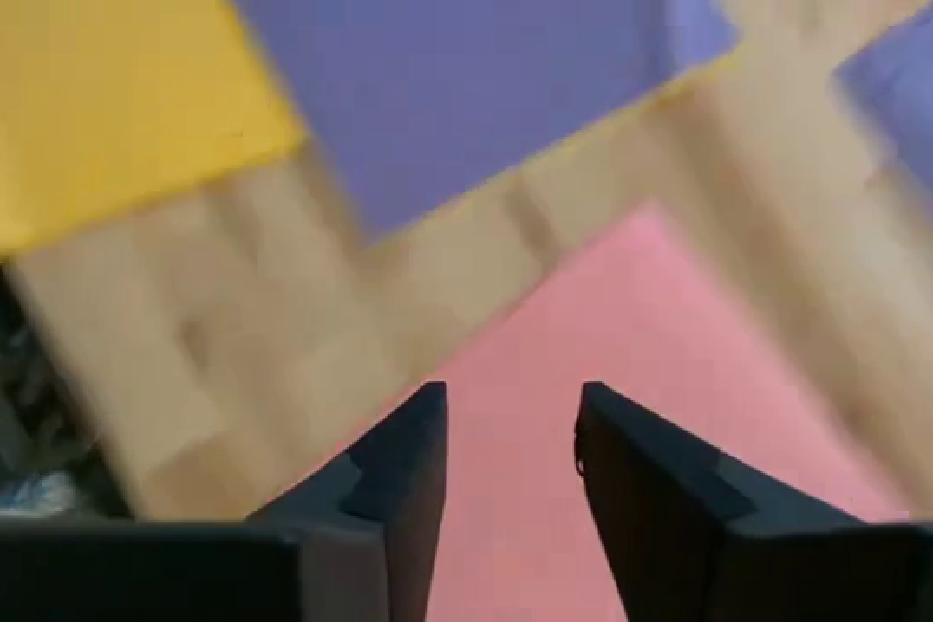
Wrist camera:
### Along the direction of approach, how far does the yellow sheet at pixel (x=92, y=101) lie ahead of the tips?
Roughly 20.1 cm.

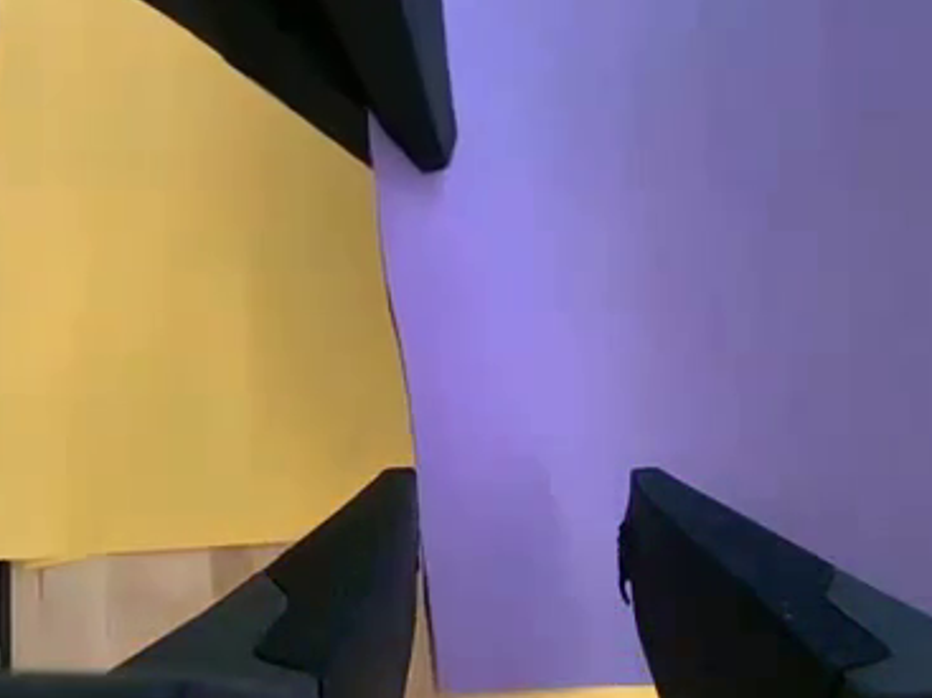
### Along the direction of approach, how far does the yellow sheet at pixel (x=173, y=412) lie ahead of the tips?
Roughly 11.2 cm.

